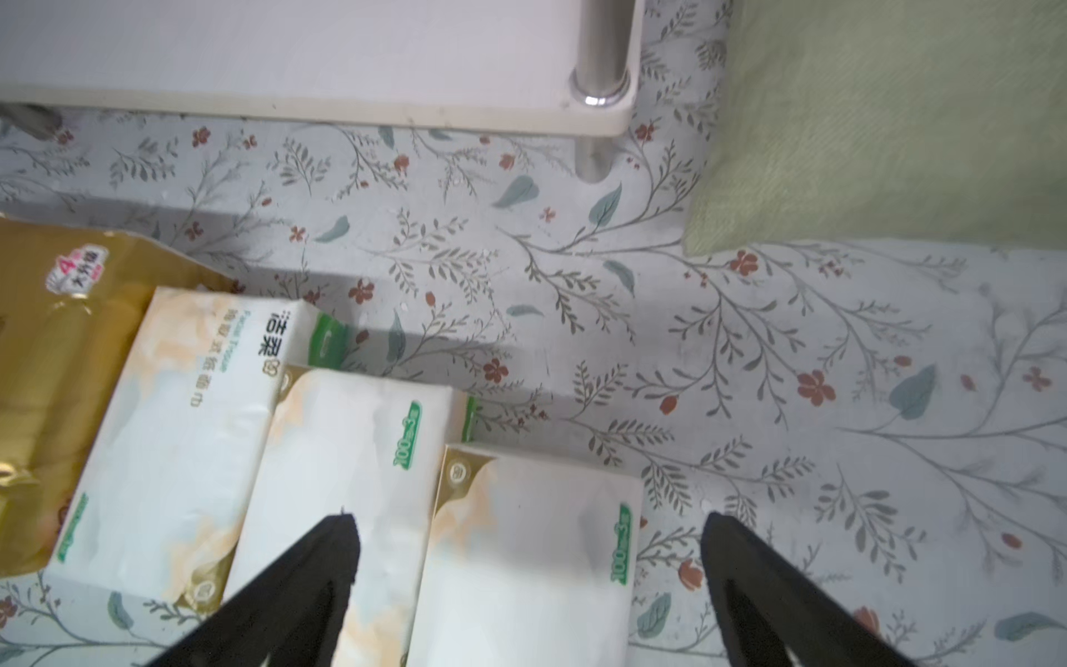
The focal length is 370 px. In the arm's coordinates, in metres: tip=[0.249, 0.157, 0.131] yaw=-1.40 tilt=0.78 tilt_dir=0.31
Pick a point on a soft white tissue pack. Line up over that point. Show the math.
Soft white tissue pack: at (361, 432)
Spot straight below the gripper: (550, 508)
Gap right in the picture ≈ -0.085 m
Gap up in the picture ≈ 0.028 m
Picture right, in the arm's axes = (cos(yaw), sin(yaw)) = (cos(-1.40), sin(-1.40)) = (0.170, -0.985)
Picture up, in the arm's axes = (-sin(yaw), cos(yaw)) = (0.985, 0.170)
Move = gap right × picture right + gap up × picture up = -0.085 × (0.170, -0.985) + 0.028 × (0.985, 0.170) = (0.013, 0.088) m
New position = tip + move = (0.249, 0.157) + (0.013, 0.088) = (0.262, 0.245) m
Distance to move = √(0.013² + 0.088²) = 0.089 m
Lined up to begin with (within 0.02 m)? 0.089 ≥ 0.02, so no
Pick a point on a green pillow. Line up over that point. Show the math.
Green pillow: at (895, 117)
Spot straight below the gripper: (550, 508)
Gap right in the picture ≈ 0.130 m
Gap up in the picture ≈ 0.129 m
Picture right, in the arm's axes = (cos(yaw), sin(yaw)) = (cos(-1.40), sin(-1.40)) = (0.170, -0.985)
Picture up, in the arm's axes = (-sin(yaw), cos(yaw)) = (0.985, 0.170)
Move = gap right × picture right + gap up × picture up = 0.130 × (0.170, -0.985) + 0.129 × (0.985, 0.170) = (0.149, -0.106) m
New position = tip + move = (0.249, 0.157) + (0.149, -0.106) = (0.398, 0.051) m
Distance to move = √(0.149² + (-0.106)²) = 0.183 m
Lined up to begin with (within 0.02 m)? 0.183 ≥ 0.02, so no
